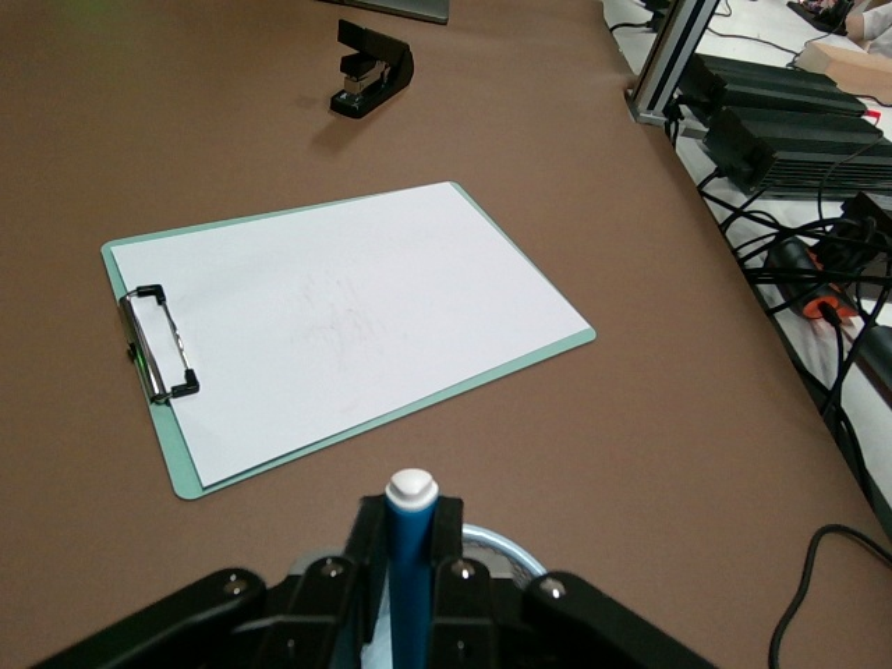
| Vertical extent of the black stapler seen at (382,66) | 78 millimeters |
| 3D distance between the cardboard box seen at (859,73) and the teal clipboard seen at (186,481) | 1303 millimeters |
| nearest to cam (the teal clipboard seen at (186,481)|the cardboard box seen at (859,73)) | the teal clipboard |
